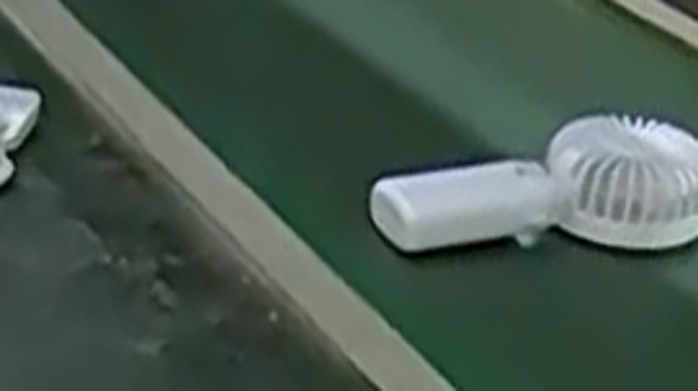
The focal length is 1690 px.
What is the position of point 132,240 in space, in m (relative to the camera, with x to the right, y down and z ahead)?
(-0.100, 0.021, 0.786)

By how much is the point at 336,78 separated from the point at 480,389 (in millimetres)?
345

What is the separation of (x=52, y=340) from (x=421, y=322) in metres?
0.209

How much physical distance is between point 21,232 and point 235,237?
9.8cm

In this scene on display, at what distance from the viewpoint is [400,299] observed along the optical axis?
834mm

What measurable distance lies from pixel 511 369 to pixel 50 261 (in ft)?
0.785

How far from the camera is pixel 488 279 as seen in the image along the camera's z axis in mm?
851

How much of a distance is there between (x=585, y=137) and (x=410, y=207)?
115 millimetres

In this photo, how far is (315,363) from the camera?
695 millimetres

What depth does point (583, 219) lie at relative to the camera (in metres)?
0.846

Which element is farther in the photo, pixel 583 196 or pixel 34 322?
pixel 583 196

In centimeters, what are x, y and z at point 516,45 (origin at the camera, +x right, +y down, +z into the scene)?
(12.5, -11.2, 125.6)

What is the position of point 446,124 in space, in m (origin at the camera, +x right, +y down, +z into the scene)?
(0.067, -0.048, 1.145)

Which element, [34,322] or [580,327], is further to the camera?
[580,327]

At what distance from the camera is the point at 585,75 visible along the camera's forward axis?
1.239 m

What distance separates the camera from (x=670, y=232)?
0.858 meters

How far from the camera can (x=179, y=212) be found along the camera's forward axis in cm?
81.2

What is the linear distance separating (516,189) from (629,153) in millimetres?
65

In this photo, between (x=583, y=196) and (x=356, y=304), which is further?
(x=583, y=196)

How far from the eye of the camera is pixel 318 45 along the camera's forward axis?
117.4 centimetres

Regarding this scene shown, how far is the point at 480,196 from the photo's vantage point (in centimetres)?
82.7
